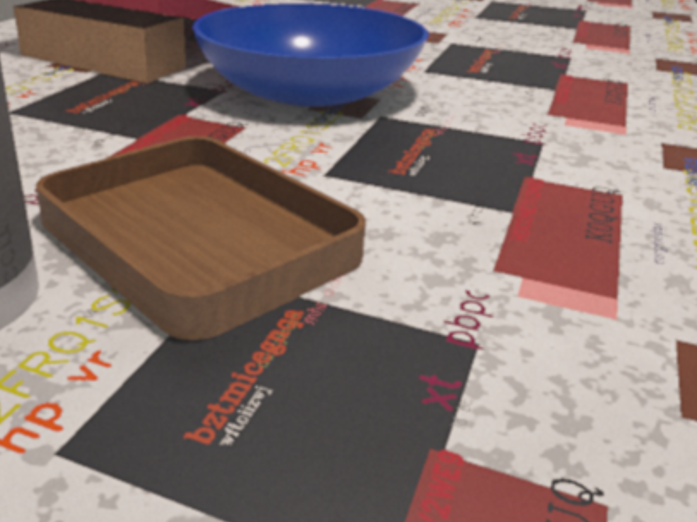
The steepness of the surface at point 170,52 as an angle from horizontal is 90°.
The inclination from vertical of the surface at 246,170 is 1°.
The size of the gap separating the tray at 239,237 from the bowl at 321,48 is 72 millimetres.
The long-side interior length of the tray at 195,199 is 114 millimetres.
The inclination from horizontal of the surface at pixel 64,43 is 90°.
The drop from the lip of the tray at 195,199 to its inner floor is 14 millimetres.
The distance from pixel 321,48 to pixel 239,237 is 261 millimetres.
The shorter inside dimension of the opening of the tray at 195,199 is 85 millimetres.
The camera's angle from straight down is 59°.
